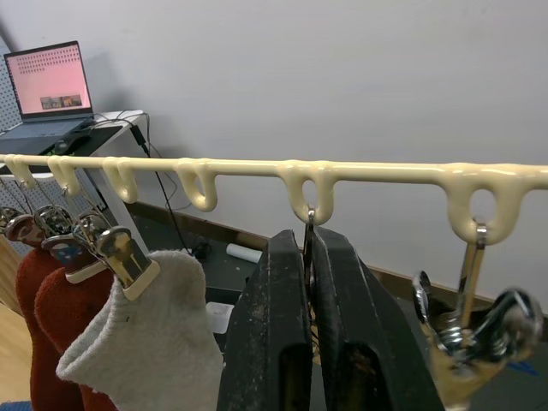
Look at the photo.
Out of the spot at pixel column 467, row 29 and the metal clip at column 308, row 225, closest to the camera is the metal clip at column 308, row 225.
From where the picture was taken, the spot at pixel column 419, row 51 is about 633 mm away.
Relative to the camera, the spot at pixel column 419, row 67 sits at a depth of 650 mm.
In the depth comparison of the spot at pixel column 326, row 183 and the spot at pixel column 431, row 18, the closer one is the spot at pixel column 326, row 183.
The image puts the spot at pixel column 328, row 49 at a depth of 714 mm.
The straight-line distance between the metal clip at column 308, row 225 and the spot at pixel column 419, row 67 is 677 mm.
The spot at pixel column 465, row 67 sits 613 mm from the camera.
Measured point to point, the spot at pixel column 467, row 29 and the spot at pixel column 326, row 183 are 648 mm apart.
